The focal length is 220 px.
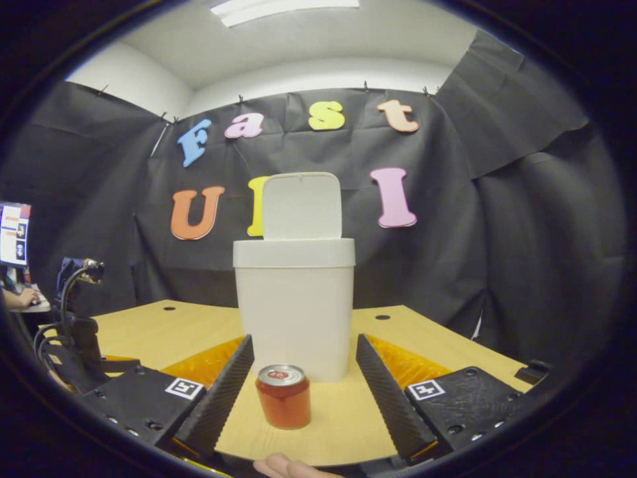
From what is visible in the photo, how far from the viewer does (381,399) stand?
3.02 inches

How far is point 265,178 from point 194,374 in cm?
97.6

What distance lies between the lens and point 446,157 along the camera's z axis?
84.6 cm

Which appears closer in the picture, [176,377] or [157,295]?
[176,377]

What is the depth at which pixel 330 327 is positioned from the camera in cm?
31.7

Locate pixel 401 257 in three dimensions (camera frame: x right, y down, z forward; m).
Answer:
(0.355, 0.089, 0.847)

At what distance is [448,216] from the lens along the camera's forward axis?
82.9cm

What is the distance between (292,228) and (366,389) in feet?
1.450

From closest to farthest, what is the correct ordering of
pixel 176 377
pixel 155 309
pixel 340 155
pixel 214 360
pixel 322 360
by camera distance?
pixel 176 377, pixel 214 360, pixel 322 360, pixel 155 309, pixel 340 155

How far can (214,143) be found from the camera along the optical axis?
999 mm

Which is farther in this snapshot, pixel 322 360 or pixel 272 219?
pixel 272 219

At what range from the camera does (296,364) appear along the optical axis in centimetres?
31.6

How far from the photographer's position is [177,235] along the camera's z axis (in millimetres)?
906

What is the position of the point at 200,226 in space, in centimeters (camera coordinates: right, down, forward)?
(-57.6, -7.3, 91.4)

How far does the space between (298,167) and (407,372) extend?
989mm

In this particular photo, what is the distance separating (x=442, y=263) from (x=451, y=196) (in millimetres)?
356

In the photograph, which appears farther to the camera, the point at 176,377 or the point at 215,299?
the point at 215,299

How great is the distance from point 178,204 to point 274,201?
771 millimetres

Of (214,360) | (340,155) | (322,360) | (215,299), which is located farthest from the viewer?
(340,155)

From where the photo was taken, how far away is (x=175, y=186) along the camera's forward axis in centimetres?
96.9

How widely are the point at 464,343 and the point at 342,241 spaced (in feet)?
1.577

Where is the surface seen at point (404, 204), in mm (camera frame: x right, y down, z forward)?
(368, -171, 841)

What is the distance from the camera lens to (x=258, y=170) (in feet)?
3.114
